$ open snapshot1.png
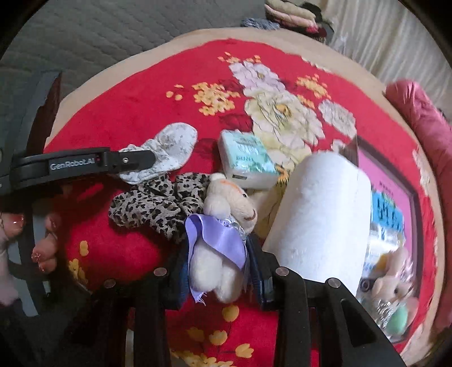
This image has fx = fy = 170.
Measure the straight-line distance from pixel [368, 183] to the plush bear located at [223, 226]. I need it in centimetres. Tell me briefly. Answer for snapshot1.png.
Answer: Looks like 14.0 centimeters.
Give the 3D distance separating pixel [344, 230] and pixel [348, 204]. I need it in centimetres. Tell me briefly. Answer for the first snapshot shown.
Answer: Best guess: 2.3 centimeters.
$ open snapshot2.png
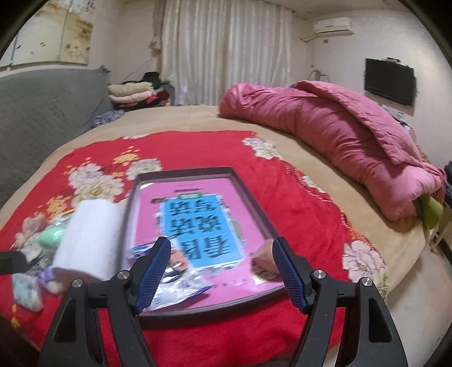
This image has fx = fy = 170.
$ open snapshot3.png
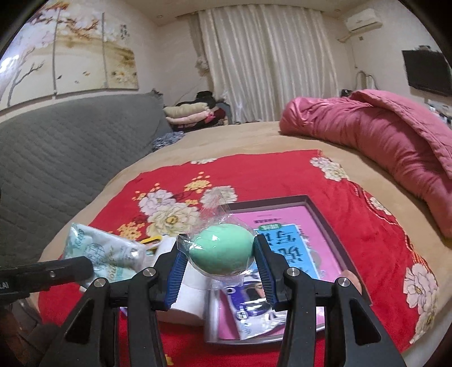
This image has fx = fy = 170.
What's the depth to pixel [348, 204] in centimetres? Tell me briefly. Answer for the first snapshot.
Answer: About 10.7 centimeters.
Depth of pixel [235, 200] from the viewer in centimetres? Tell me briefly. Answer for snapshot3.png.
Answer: 48.9 centimeters from the camera.
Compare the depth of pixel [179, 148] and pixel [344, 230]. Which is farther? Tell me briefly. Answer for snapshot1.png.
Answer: Pixel [179, 148] sits farther back.
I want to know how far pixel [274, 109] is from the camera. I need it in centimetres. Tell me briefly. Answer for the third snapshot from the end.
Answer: The camera is 27.1 centimeters from pixel [274, 109].
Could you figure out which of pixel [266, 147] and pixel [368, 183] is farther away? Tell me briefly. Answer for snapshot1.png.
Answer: Pixel [266, 147].
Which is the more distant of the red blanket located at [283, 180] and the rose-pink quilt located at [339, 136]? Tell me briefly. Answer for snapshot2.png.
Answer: That would be the rose-pink quilt.
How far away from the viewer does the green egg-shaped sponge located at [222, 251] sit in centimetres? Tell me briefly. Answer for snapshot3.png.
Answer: It's roughly 10.4 centimeters from the lens.
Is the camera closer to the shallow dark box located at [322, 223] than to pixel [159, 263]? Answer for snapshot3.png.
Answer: No
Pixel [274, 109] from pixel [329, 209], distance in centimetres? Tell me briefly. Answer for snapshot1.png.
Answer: Just about 22.9 centimeters.
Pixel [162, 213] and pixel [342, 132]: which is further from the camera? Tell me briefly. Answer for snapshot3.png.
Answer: Pixel [342, 132], by depth.
